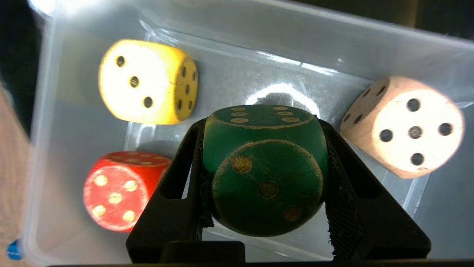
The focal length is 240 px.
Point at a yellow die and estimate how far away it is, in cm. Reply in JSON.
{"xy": [148, 82], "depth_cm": 14.6}
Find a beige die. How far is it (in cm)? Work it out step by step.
Location: (403, 126)
Edge pixels: (379, 162), (432, 88)
Span in pixels = √((432 - 379)² + (162 - 88)²) = 91 px
Actual span ≈ 4.8 cm
Depth = focal length · actual span / span in pixels = 240 · 4.8 / 91 = 12.7 cm
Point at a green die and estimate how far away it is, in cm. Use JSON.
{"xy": [264, 171], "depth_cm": 7.6}
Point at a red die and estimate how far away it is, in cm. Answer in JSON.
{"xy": [118, 189], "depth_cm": 16.1}
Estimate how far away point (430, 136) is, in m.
0.130
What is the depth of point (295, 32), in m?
0.145
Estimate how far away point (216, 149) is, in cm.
8.2
